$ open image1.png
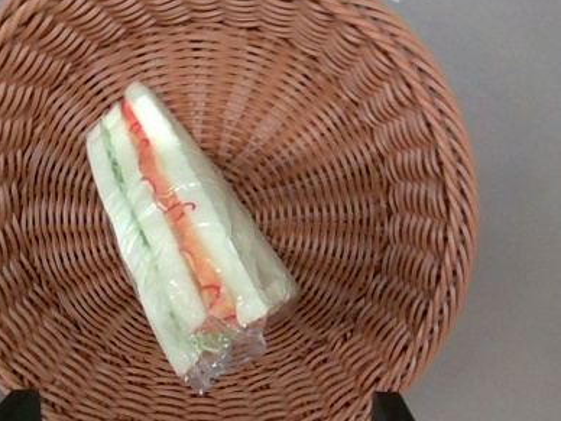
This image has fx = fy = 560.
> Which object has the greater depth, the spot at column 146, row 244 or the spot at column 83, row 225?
spot at column 83, row 225
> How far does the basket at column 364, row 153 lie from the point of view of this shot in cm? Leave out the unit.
32
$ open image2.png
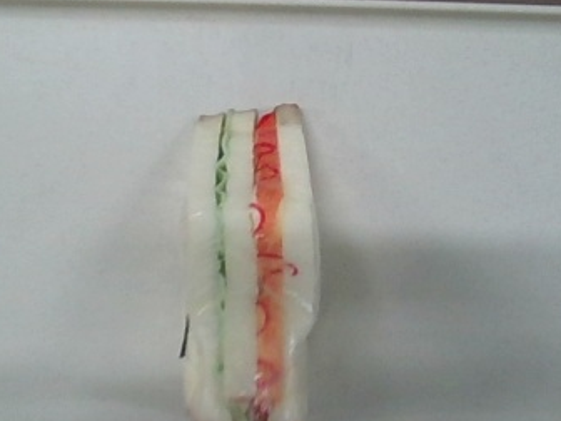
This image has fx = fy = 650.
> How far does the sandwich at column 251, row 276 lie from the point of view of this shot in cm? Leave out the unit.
24
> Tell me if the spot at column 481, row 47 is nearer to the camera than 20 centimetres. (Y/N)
N
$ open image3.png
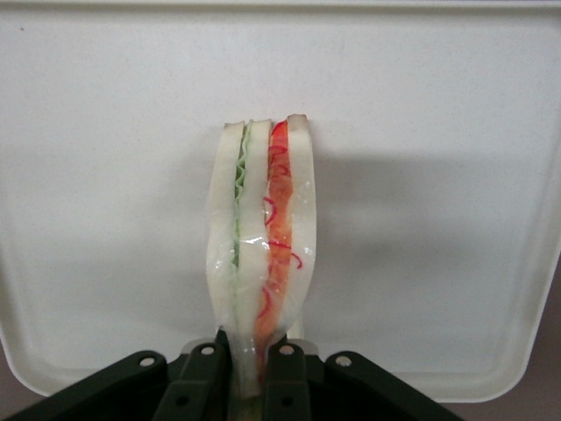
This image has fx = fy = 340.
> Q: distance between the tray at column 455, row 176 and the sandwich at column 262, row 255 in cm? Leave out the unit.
14
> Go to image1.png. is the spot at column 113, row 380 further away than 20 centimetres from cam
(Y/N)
Y
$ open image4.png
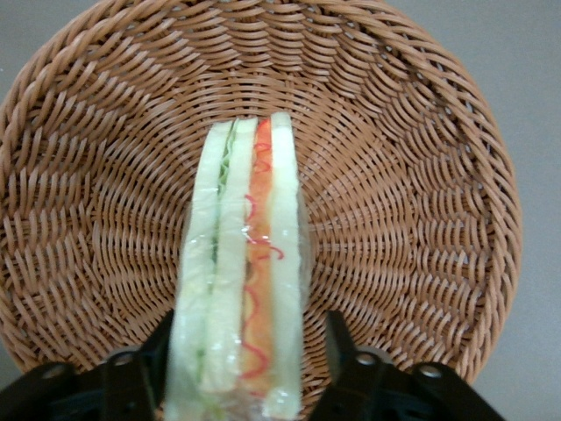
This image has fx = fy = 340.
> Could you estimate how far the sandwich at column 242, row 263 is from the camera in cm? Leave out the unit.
14
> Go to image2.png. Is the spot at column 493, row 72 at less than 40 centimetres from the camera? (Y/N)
Y
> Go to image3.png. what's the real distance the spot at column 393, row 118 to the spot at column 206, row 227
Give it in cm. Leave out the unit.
13
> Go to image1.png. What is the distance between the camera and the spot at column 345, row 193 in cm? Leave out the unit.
33
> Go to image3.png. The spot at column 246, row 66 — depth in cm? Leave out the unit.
19
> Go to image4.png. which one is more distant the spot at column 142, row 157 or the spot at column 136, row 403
spot at column 142, row 157
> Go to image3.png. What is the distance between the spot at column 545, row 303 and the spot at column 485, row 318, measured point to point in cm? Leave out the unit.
4
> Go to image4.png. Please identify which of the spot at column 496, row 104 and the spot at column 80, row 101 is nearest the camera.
spot at column 80, row 101
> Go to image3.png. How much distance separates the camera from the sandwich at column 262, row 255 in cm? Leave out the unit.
14
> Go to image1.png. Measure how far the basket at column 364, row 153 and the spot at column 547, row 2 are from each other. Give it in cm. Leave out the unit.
13
